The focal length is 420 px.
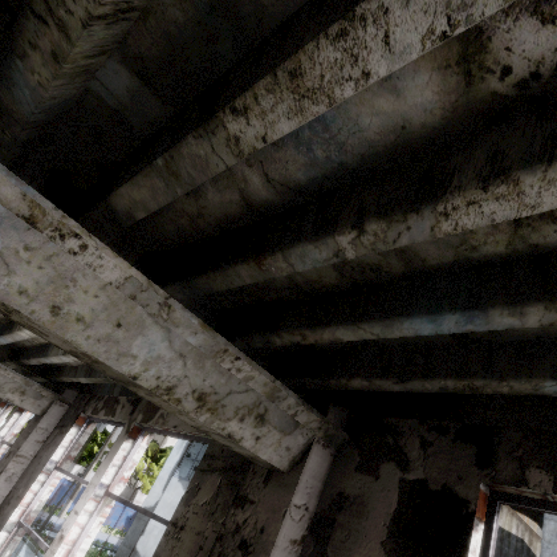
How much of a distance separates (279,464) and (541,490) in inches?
59.5

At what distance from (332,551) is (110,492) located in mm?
3372

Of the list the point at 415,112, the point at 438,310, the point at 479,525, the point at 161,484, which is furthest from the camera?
the point at 161,484

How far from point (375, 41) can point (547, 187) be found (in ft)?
1.84

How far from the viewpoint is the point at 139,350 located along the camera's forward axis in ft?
7.13

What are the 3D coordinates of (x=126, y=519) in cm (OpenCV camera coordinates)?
(-1350, 2175, 3779)

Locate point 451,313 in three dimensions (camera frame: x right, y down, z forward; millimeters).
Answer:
(691, 142, 1615)

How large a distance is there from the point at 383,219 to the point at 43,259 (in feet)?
4.80

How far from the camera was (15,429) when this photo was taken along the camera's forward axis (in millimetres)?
9333

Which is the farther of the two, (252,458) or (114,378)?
(252,458)

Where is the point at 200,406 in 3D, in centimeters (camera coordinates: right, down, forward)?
(-42, 72, 236)

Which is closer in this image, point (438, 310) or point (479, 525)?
point (438, 310)

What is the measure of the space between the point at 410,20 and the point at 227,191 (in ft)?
3.61

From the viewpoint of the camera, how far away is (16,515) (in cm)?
597

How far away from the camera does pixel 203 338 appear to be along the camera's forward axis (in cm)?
228

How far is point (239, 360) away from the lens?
7.81ft

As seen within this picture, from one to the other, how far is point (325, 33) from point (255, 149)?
44 cm

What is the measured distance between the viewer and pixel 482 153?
117 centimetres

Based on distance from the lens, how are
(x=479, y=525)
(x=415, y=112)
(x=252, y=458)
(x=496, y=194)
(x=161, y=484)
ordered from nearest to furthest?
(x=496, y=194) → (x=415, y=112) → (x=479, y=525) → (x=252, y=458) → (x=161, y=484)

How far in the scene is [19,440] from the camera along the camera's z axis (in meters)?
7.07

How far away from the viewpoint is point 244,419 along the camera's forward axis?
8.17 feet

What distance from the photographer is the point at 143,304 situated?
84.6 inches

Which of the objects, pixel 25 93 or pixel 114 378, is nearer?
pixel 25 93
